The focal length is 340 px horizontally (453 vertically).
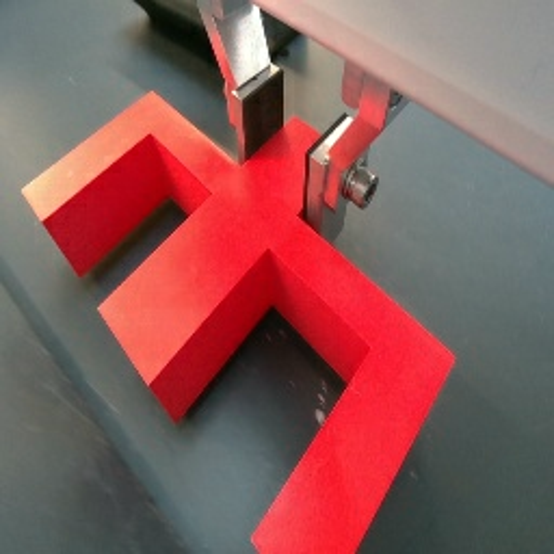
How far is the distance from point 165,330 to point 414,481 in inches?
3.77

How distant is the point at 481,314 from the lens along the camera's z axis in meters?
0.145

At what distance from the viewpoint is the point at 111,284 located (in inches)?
6.40

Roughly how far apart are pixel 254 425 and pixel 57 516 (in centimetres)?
6.6

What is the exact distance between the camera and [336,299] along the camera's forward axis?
0.117m

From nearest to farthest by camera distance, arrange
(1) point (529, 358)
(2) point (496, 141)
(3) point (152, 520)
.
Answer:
1. (2) point (496, 141)
2. (3) point (152, 520)
3. (1) point (529, 358)

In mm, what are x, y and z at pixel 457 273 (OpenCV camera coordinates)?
(86, -1, 155)

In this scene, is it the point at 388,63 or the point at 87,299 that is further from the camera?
the point at 87,299

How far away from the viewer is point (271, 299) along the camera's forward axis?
0.141 meters

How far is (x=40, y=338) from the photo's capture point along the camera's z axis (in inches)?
5.96

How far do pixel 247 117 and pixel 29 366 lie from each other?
0.370ft

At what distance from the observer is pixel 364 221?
17.1cm

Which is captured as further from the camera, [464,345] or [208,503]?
[464,345]

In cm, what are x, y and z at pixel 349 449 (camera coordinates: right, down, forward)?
(2.3, 3.7, 9.7)

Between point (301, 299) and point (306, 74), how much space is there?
0.150 m

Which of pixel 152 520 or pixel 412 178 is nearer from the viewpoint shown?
pixel 152 520

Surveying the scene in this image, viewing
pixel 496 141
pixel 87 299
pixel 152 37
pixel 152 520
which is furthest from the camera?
pixel 152 37

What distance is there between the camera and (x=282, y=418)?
131 mm

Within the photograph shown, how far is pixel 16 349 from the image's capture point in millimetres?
132

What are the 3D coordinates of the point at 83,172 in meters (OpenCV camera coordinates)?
(-0.083, -0.035, 0.148)

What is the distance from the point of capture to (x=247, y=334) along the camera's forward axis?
0.454 feet

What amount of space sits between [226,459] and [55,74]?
9.72 inches

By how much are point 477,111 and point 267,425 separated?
0.338ft
